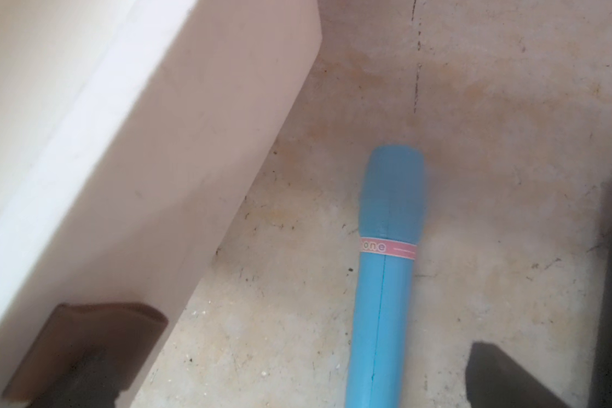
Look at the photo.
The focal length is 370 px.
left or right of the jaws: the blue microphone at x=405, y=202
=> right
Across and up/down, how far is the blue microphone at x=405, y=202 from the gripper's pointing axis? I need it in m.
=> right: 0.078, down: 0.040
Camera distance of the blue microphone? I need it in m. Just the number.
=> 0.247
